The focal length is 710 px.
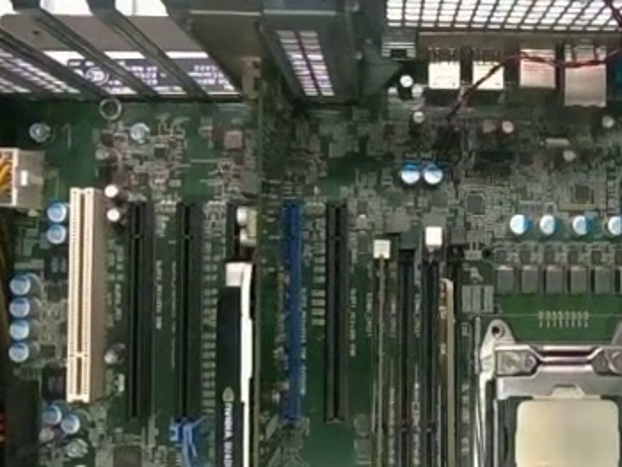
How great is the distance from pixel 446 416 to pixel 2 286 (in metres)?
0.191

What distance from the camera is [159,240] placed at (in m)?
0.307

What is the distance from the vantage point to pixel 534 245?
0.289 meters

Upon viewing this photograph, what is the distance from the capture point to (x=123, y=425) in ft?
1.002

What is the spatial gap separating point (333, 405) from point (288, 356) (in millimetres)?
30

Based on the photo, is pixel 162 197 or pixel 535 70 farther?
pixel 162 197

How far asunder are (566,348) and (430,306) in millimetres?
59

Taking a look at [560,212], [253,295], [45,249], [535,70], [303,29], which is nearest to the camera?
[303,29]

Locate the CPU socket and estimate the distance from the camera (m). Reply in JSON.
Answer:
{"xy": [569, 437], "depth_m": 0.278}

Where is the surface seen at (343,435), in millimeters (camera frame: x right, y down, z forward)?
(14, 85, 295)

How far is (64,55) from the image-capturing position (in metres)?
0.250

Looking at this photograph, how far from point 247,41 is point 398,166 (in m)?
0.103

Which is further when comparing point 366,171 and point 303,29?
point 366,171

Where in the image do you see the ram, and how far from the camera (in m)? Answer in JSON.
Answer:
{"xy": [445, 370], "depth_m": 0.290}

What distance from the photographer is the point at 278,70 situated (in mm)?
249

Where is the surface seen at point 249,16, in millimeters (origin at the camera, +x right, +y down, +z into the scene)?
(-16, -59, 196)

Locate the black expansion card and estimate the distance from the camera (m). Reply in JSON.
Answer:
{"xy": [237, 396], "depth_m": 0.230}

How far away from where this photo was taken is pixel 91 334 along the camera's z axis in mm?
294

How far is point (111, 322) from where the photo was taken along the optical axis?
306 millimetres

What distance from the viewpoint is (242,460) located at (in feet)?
0.752
